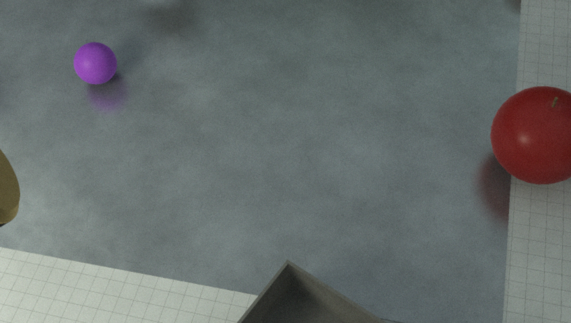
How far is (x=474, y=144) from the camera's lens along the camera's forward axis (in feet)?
2.055

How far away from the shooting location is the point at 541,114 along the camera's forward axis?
21.45 inches

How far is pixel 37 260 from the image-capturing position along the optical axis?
1.948 ft

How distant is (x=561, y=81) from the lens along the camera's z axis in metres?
0.661

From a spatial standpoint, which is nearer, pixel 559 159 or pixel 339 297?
pixel 339 297

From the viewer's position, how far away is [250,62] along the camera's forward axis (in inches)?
27.85

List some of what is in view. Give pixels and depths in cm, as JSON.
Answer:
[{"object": "ball", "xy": [95, 62], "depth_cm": 67.4}]

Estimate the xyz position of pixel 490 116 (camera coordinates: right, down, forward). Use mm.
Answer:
(194, -42, 643)

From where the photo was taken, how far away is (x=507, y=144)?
1.834 feet

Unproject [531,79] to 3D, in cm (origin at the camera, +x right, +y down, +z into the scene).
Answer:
(24.1, -8.1, 66.6)

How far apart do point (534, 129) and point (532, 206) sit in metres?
0.078

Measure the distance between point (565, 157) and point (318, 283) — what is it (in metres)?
0.222

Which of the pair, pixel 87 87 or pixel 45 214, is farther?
pixel 87 87

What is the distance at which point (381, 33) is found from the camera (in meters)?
0.717

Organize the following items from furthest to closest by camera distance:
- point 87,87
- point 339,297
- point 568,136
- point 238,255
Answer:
point 87,87 > point 238,255 > point 568,136 > point 339,297

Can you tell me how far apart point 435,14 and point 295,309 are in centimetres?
36.4

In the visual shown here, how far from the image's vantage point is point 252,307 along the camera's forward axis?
0.503 m

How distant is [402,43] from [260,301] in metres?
0.331
